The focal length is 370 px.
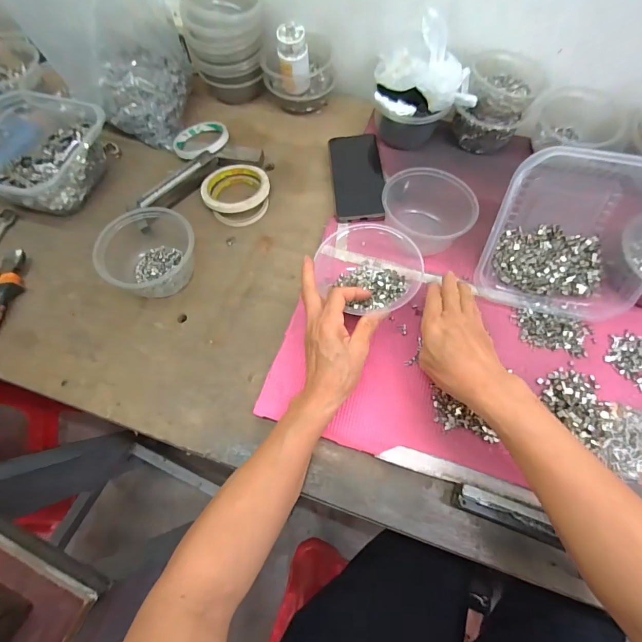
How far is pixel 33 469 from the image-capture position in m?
0.626

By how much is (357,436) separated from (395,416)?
47 millimetres

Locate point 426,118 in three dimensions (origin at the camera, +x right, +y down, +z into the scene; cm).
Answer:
(14.8, -28.6, 52.5)

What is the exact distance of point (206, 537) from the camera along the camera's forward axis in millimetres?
321

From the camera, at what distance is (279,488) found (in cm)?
33.9

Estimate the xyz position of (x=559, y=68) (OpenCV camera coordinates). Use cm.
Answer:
(33.9, -35.9, 52.9)

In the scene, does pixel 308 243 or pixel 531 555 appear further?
pixel 308 243

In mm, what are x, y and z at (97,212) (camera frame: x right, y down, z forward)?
(-319, -155, 530)

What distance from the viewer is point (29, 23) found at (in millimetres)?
457

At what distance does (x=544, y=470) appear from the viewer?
0.290 meters

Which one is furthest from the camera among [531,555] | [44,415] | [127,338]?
[44,415]

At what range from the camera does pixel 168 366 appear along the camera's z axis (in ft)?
1.443

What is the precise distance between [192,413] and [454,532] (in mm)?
299

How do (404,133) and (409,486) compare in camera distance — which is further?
(404,133)

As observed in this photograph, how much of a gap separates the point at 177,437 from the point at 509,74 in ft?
2.159

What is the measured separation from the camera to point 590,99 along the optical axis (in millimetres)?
527

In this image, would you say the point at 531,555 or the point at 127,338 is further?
the point at 127,338

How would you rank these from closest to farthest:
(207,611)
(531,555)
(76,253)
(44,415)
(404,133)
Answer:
(207,611) < (531,555) < (76,253) < (404,133) < (44,415)

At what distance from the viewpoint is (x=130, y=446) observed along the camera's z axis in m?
0.904

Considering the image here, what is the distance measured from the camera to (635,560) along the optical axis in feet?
0.813

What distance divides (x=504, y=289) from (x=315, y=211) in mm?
272

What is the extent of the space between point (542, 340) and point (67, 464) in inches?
32.97

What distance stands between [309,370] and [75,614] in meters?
0.338
